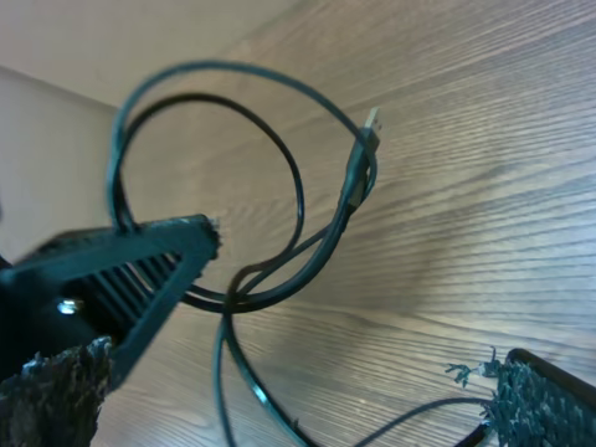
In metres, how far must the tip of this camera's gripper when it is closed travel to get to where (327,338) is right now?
0.326

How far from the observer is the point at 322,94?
45.6 cm

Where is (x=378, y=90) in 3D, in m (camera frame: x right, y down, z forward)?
(0.081, -0.135, 0.406)

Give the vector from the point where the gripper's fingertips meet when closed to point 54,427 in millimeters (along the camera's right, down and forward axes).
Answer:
(-49, 5, -16)

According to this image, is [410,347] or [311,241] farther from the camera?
[311,241]

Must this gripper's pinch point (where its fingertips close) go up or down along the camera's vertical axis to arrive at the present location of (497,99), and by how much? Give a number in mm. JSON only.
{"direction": "up", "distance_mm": 134}

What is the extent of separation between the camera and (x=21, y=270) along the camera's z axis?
0.159m

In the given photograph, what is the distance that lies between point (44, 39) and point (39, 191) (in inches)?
12.66

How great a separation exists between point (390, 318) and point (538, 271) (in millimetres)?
129

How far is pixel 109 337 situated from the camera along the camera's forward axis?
0.171 metres

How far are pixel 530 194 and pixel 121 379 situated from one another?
28.9 cm

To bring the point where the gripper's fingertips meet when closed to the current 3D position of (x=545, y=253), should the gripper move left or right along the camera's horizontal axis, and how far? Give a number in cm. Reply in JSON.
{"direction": "right", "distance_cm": 17.4}

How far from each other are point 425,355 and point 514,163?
0.170m

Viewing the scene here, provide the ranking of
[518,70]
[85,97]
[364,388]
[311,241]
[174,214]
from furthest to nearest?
[85,97], [174,214], [311,241], [364,388], [518,70]

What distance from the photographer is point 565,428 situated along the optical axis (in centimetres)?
7.2

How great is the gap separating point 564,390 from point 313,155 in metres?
0.402

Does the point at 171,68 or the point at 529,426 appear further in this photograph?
the point at 171,68

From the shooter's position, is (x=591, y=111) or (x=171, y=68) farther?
(x=171, y=68)

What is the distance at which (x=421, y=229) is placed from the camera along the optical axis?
35.1 cm

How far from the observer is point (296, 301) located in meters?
0.446

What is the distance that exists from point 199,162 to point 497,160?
450 mm

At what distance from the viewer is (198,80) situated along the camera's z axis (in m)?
0.674

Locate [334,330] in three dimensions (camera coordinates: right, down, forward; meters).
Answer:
(0.037, 0.107, 0.403)

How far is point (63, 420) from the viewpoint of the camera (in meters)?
0.081

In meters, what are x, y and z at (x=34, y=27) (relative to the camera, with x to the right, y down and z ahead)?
(-0.397, -0.294, 0.608)

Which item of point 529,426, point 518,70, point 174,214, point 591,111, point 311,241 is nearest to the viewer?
point 529,426

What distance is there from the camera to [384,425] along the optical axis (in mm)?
352
